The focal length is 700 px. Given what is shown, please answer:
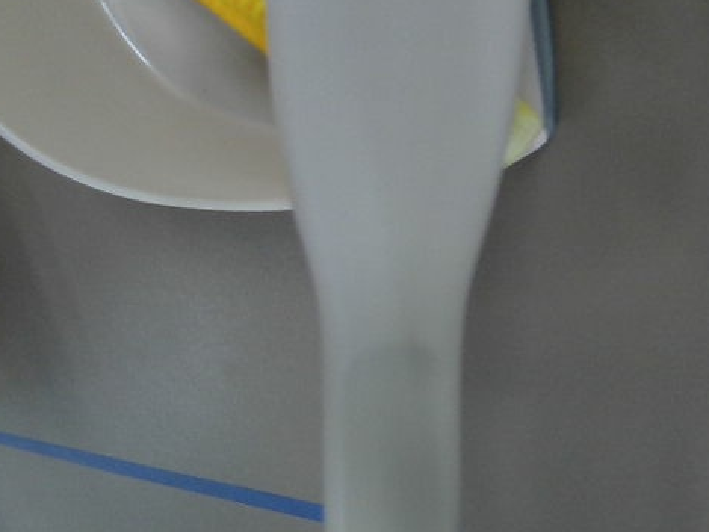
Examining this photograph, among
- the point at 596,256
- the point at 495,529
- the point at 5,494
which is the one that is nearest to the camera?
the point at 596,256

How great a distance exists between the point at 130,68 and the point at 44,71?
0.03 meters

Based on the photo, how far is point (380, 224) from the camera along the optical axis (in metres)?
0.11

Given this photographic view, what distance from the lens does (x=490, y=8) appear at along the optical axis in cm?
10.7

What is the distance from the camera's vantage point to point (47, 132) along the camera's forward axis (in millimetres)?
208

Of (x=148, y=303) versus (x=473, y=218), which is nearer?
(x=473, y=218)

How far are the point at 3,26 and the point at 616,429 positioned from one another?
0.766ft

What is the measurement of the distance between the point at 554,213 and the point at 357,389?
11.3 centimetres

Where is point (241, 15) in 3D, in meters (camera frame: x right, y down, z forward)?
(-0.028, -0.061, 0.169)

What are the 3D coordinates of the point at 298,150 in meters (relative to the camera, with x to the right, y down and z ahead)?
(-0.009, -0.018, 0.110)

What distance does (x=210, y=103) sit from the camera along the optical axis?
0.24 meters

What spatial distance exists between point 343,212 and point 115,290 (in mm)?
227

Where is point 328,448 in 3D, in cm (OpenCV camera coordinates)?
(-0.4, 3.0, 11.7)

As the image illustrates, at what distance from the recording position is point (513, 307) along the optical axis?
0.22 metres

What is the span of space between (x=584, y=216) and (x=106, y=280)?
208 mm

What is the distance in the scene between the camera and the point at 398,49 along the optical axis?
102mm

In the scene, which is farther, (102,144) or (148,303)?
(148,303)

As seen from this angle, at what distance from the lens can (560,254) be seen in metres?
0.21

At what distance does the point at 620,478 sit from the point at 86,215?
230 millimetres

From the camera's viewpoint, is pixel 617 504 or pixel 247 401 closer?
pixel 617 504

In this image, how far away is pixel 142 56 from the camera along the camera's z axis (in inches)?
9.64

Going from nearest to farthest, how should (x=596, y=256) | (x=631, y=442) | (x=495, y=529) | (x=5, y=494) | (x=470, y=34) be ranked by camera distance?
(x=470, y=34)
(x=596, y=256)
(x=631, y=442)
(x=495, y=529)
(x=5, y=494)

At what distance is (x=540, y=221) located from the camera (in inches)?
8.15
